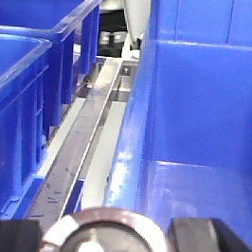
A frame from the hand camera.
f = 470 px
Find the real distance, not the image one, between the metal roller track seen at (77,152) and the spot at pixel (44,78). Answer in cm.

10.3 centimeters

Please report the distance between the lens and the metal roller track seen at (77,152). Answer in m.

0.603 meters

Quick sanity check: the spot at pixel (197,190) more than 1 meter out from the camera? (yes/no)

no

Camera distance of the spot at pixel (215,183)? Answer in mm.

581 millimeters

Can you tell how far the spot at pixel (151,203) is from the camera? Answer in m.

0.540 meters

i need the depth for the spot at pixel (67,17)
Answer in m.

0.691 meters

